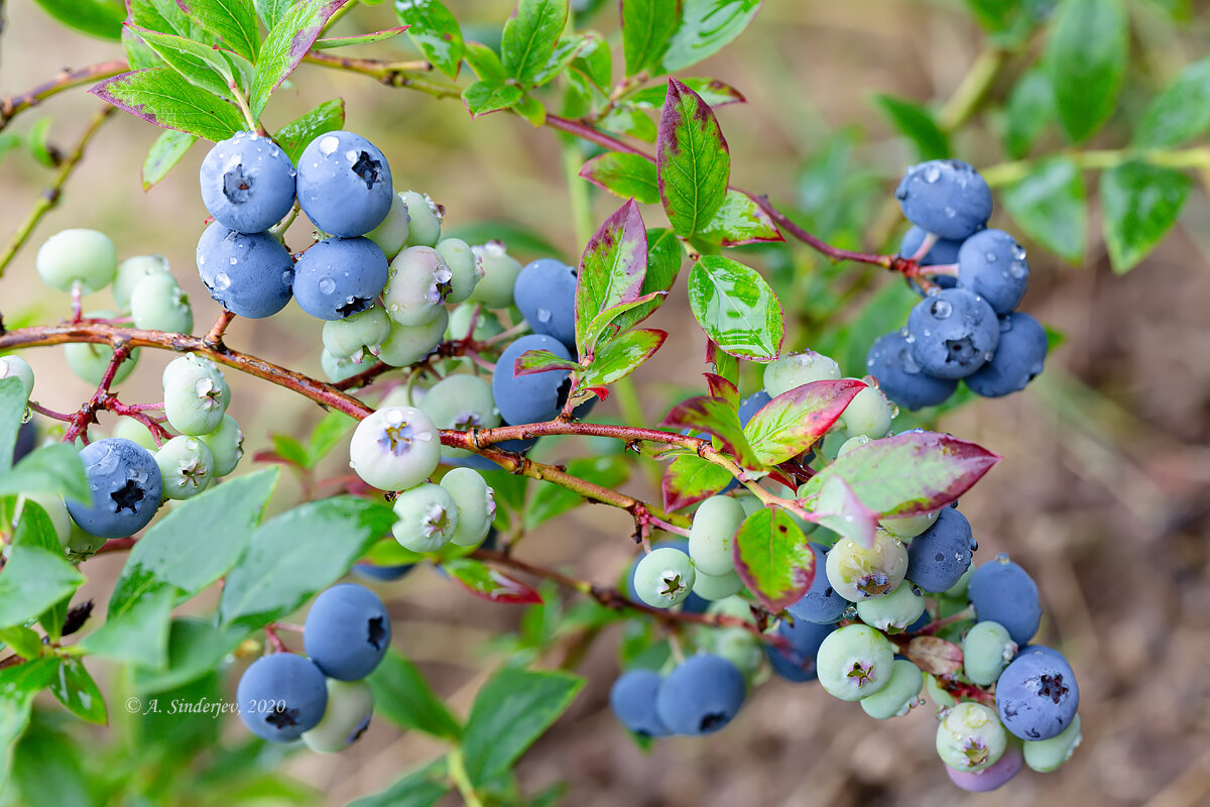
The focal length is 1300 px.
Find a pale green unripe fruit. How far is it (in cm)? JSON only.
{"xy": [854, 662], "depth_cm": 20.1}
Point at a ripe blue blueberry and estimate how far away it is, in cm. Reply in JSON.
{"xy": [344, 184], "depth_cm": 18.8}
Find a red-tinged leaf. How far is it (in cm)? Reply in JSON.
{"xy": [909, 471], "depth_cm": 17.9}
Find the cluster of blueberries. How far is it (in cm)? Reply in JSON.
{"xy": [961, 296], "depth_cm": 23.1}
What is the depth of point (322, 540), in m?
0.186
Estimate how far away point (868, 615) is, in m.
0.204
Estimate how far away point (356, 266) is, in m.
0.194
